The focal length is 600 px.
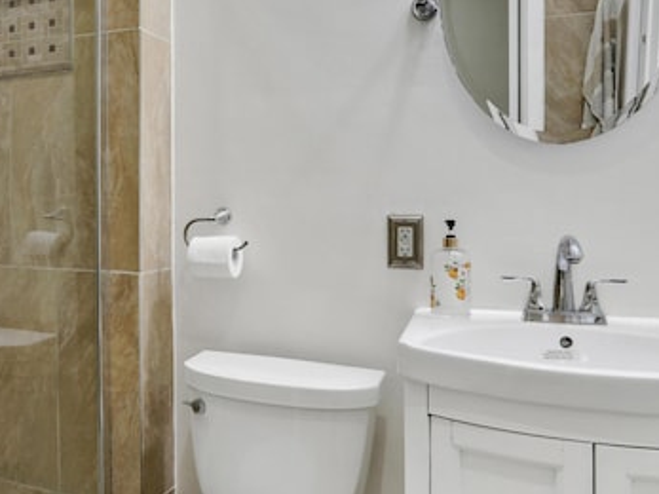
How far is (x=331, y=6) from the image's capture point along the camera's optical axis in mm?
1453

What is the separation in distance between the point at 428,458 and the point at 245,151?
831mm

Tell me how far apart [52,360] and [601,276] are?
1.21m

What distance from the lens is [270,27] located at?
4.89 ft

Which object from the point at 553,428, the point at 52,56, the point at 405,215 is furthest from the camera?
the point at 405,215

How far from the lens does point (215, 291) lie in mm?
1569

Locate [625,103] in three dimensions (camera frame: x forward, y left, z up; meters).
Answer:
(1.35, -0.60, 0.30)

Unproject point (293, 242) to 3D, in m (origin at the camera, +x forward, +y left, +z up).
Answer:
(1.52, 0.10, 0.01)

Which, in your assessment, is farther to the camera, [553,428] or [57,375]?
[57,375]

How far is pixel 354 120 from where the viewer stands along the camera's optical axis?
1465mm

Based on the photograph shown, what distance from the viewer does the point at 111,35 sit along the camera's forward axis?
1425mm

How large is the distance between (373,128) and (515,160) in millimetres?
321

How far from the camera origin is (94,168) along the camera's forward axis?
1.41 m

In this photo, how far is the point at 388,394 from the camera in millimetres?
1481

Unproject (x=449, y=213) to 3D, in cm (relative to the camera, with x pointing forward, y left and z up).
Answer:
(144, -26, 8)

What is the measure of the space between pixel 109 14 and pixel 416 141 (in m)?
0.83

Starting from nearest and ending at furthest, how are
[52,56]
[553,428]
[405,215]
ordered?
[553,428] → [52,56] → [405,215]

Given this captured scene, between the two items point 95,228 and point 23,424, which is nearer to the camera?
point 23,424

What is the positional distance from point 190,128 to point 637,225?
105 centimetres

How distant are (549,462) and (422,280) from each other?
19.8 inches

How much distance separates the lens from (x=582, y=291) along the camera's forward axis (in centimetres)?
140

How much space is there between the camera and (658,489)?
1.03 metres
